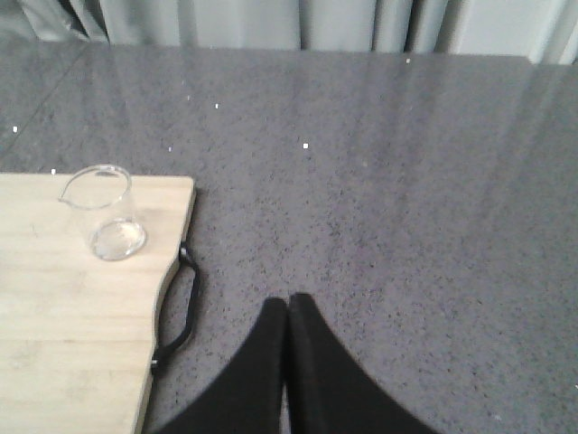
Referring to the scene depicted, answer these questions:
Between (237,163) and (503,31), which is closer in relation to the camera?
(237,163)

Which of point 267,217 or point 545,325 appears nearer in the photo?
point 545,325

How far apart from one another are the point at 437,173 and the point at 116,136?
36.3 cm

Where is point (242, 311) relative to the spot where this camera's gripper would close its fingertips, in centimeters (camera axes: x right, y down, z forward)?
(-4.0, 4.9, 22.7)

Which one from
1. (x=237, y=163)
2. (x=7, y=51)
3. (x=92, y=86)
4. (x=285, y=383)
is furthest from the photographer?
(x=7, y=51)

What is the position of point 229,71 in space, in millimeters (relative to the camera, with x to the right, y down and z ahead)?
(-89, -193, 631)

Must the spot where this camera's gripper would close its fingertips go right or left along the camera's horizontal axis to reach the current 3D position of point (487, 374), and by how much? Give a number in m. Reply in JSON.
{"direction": "right", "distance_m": 0.135}

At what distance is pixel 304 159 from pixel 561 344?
290 mm

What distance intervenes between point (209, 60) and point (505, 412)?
0.568 meters

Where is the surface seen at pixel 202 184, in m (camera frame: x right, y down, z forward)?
(-0.092, -0.023, 0.453)

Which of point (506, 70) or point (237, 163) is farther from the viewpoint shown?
point (506, 70)

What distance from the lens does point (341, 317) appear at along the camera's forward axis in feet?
1.121

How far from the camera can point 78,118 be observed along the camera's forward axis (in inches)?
21.07

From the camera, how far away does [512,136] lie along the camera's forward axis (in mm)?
532

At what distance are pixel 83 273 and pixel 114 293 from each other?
0.034 m

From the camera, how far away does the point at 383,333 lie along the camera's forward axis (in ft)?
1.092

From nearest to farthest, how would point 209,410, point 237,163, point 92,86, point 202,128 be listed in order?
point 209,410 < point 237,163 < point 202,128 < point 92,86

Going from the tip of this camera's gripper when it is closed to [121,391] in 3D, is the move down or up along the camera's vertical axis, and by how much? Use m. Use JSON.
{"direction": "down", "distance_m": 0.083}

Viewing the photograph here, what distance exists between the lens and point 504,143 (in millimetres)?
522

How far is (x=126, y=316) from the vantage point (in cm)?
31.8

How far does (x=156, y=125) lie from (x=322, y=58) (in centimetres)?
28.0

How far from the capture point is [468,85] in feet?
2.042

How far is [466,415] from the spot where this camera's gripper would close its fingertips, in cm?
23.1

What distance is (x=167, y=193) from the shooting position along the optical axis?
41.5 cm

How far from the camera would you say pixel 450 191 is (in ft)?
1.496

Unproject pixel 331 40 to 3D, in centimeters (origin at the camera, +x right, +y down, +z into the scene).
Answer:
(6.0, -25.7, 68.3)
